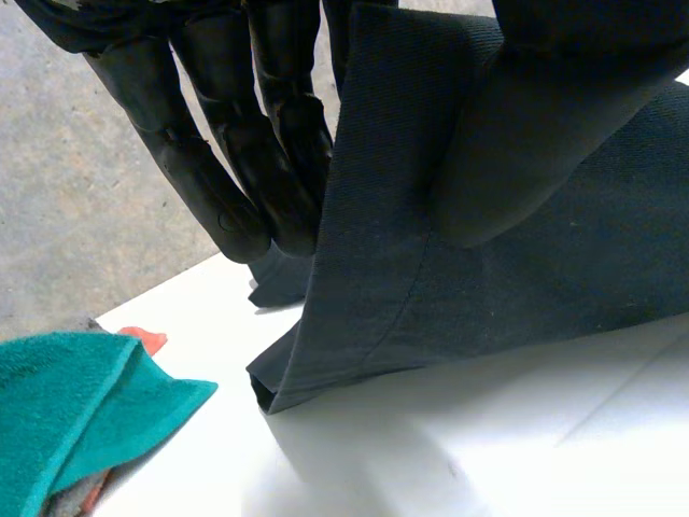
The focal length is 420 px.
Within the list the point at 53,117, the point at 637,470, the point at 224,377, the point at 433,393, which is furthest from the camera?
the point at 53,117

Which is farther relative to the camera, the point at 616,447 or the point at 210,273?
the point at 210,273

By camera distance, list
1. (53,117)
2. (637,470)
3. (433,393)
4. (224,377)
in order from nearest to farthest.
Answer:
(637,470), (433,393), (224,377), (53,117)

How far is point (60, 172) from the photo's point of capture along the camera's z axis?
53.1cm

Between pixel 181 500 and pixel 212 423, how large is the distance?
0.056 m

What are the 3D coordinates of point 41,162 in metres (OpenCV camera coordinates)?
(-0.378, -0.124, 0.520)

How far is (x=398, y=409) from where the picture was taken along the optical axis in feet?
0.763

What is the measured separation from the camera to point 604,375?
0.208 metres

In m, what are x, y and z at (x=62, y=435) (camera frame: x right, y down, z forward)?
(-0.168, 0.103, 0.249)

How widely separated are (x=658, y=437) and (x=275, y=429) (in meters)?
0.192

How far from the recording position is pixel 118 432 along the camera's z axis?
0.885 ft

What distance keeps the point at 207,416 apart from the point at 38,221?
16.37 inches

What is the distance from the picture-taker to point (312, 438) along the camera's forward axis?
0.237 m

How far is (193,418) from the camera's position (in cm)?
29.4

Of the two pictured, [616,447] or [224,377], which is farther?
[224,377]

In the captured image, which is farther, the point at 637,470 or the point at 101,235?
the point at 101,235

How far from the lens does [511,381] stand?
223 mm

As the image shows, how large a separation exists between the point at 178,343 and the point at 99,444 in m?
0.157

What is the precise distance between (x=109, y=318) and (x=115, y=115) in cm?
26.6

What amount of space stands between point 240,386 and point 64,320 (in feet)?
1.353

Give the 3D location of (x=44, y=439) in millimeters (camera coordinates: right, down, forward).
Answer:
(-176, 104, 244)

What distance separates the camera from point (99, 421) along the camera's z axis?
0.271m

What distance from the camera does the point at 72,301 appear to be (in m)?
0.576
